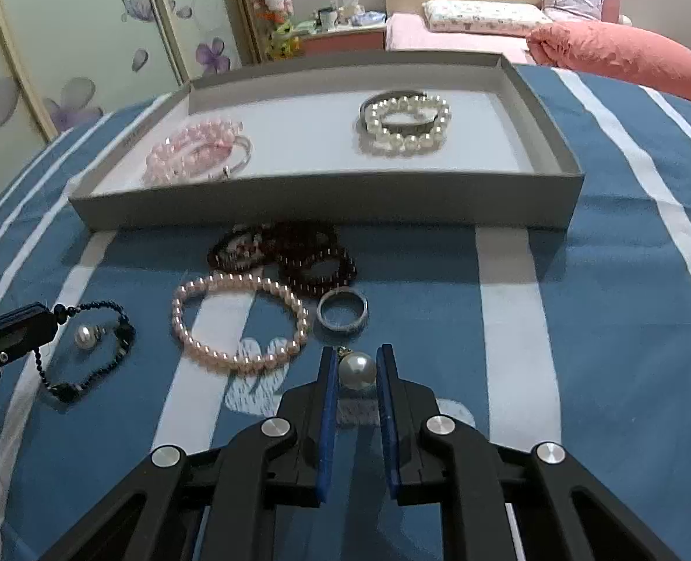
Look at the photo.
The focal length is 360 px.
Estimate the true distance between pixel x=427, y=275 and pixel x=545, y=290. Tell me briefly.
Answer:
The Euclidean distance from pixel x=427, y=275 to pixel x=545, y=290 measures 0.054 m.
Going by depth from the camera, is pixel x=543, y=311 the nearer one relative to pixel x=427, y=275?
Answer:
yes
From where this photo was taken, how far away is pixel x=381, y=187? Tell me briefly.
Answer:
Pixel x=381, y=187 sits 0.156 m from the camera.
